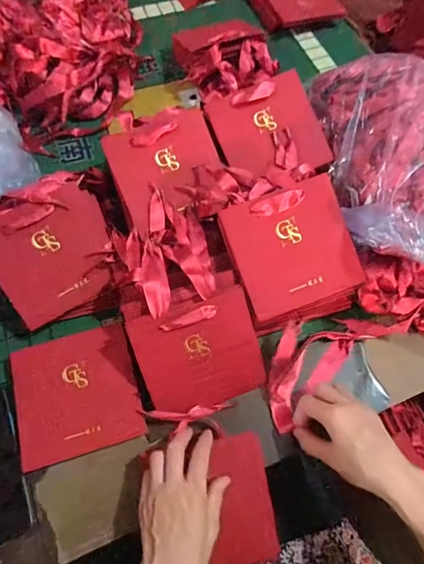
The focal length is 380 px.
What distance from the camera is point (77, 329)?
513 millimetres

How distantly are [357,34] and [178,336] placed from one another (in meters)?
0.737

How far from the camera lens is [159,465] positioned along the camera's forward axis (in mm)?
394

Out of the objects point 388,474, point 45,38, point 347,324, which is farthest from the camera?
point 45,38

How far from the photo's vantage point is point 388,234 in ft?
1.360

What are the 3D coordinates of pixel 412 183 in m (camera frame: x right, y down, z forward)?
(0.246, -0.121, 0.466)

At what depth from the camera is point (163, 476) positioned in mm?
386

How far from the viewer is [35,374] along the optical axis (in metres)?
0.450

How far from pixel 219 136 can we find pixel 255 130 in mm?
51

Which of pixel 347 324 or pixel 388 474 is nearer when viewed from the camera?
pixel 388 474

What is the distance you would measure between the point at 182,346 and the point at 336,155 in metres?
0.338

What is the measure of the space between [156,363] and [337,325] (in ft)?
0.841

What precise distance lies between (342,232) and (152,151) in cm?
26.2

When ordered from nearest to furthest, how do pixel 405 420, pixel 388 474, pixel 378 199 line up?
pixel 388 474 → pixel 378 199 → pixel 405 420

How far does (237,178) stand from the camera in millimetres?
507

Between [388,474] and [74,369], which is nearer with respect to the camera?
[388,474]

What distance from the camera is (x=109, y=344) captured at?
47.2cm

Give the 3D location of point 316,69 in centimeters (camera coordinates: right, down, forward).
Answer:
(19.8, -40.4, 71.9)

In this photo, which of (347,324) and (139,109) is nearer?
(347,324)

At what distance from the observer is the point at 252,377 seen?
1.508 ft

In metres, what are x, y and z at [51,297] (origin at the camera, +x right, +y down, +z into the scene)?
(-0.200, 0.019, 0.472)

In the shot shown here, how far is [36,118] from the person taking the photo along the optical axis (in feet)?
2.045

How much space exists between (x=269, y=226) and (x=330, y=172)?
0.156 metres
